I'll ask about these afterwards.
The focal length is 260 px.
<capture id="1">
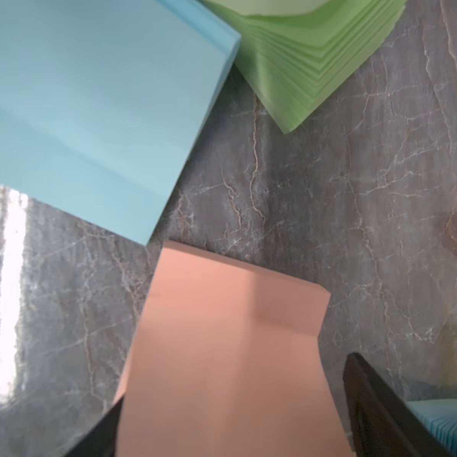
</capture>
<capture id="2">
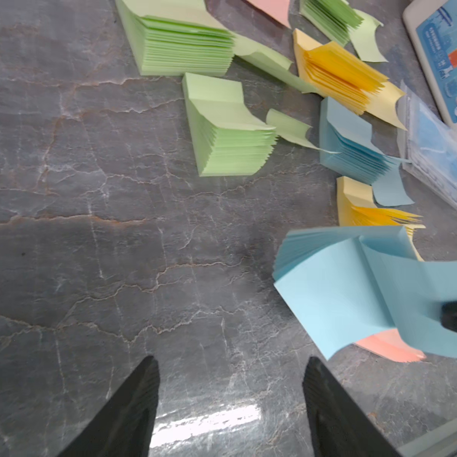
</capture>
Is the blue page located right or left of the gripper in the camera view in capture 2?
right
